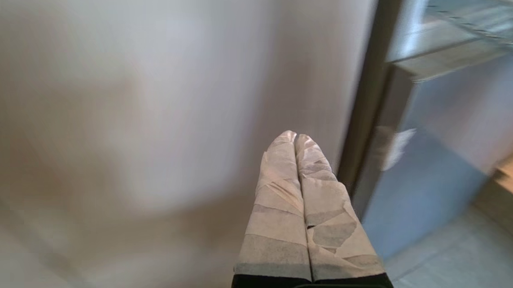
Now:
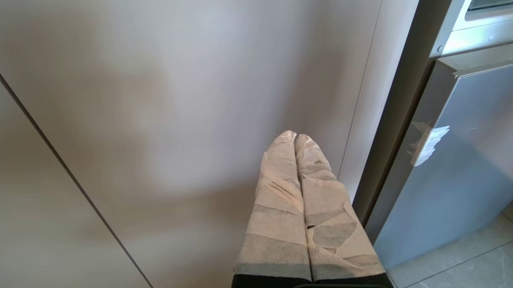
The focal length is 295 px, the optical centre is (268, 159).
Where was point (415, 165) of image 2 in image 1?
[384, 170]
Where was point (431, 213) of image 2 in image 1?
[405, 211]
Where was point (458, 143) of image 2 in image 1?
[423, 143]
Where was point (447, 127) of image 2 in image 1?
[413, 130]
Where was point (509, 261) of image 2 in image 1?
[480, 247]
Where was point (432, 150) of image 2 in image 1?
[400, 153]
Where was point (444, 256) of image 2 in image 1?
[420, 249]
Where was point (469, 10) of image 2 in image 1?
[422, 13]
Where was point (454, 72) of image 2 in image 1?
[411, 76]
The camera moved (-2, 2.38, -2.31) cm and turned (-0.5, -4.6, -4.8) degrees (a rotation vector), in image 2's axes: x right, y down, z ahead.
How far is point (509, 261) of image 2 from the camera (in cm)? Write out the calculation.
Same point in image 1: (480, 247)
Lens distortion: small
With the camera's turn undone = (480, 247) rotated by (0.5, 4.6, 4.8) degrees = (509, 269)
Shift in y = 269 − 261 = 8 px, too small to triangulate
Depth by eye ≈ 107.0 cm
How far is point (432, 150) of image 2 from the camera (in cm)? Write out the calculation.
Same point in image 1: (400, 153)
Lens distortion: small
With the camera's turn undone = (400, 153) rotated by (0.5, 4.6, 4.8) degrees = (430, 163)
Shift in y = 163 − 150 = 13 px
Pixels from centre = 163 − 159 = 4 px
Depth = (focal length × move down − pixels from centre × move ahead) / shift = (295 × 2.38 − 4 × (-2.31)) / 13 = (702.1 − (-9.24)) / 13 = 711.34 / 13 = 54.7 cm
